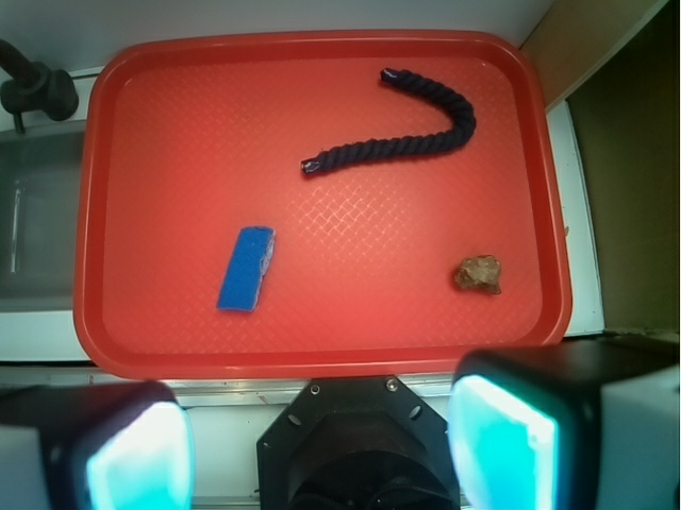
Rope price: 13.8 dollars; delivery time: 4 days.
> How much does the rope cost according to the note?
The rope costs 13.8 dollars.
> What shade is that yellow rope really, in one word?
Navy
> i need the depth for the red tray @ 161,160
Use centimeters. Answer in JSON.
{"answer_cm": 29.9}
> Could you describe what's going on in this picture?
A few small items are spread out on a flat surface with a raised rim, seen from above: a bent piece of twisted rope, a blue block and a brown, rock-like lump. Part of a grey sink and a dark faucet show at the left, and two gripper fingers with bright cyan-white areas come in from the bottom.
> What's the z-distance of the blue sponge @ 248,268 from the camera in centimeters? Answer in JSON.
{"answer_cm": 27.3}
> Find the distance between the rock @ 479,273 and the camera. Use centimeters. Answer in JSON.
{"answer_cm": 26.5}
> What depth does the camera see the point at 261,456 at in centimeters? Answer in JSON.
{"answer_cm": 25.4}
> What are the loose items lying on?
A red plastic tray.
